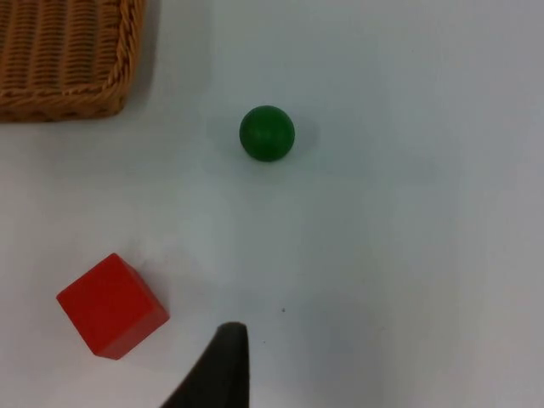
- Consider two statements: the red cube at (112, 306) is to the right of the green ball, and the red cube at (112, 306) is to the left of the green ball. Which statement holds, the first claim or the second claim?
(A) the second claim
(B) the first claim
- (A) the second claim
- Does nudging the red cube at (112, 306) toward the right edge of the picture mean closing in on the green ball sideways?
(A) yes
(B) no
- (A) yes
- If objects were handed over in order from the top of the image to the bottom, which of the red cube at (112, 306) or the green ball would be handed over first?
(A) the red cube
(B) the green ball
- (B) the green ball
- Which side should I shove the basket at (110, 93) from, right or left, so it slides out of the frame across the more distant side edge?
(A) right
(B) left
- (B) left
